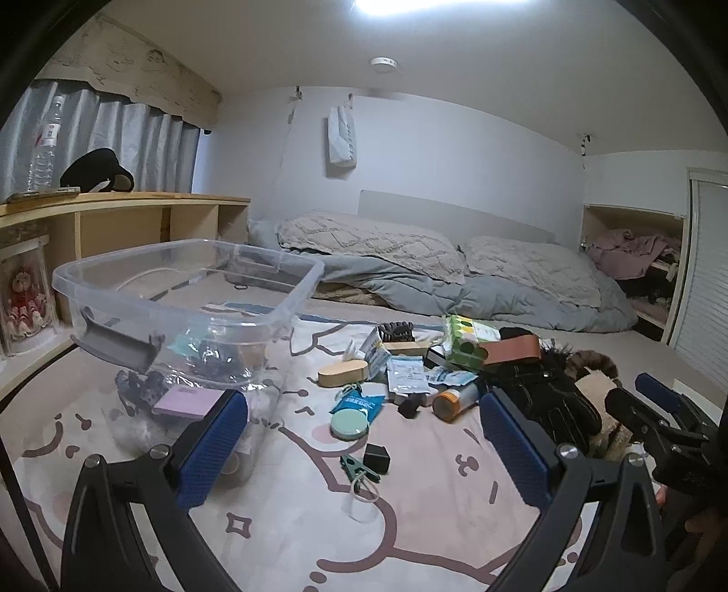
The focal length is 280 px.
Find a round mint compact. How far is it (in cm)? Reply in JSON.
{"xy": [349, 426], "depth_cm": 34.5}
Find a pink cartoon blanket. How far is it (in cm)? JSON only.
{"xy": [432, 515], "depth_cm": 22.2}
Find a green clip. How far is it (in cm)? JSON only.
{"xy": [357, 469], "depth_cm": 27.6}
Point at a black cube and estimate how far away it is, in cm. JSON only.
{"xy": [378, 458], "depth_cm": 28.3}
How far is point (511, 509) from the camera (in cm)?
21.7
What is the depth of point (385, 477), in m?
0.28
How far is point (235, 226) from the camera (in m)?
1.30
